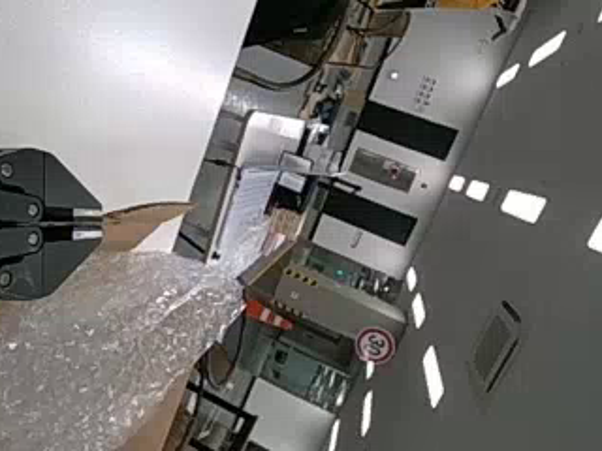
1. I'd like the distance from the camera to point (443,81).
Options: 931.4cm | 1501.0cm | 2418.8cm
931.4cm
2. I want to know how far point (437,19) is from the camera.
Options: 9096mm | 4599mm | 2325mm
9096mm
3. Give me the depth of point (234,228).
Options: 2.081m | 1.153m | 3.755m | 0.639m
1.153m
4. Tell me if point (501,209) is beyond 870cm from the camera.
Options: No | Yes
No
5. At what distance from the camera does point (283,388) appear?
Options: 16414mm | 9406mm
9406mm
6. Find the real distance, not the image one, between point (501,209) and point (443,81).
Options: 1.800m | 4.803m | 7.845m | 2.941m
4.803m
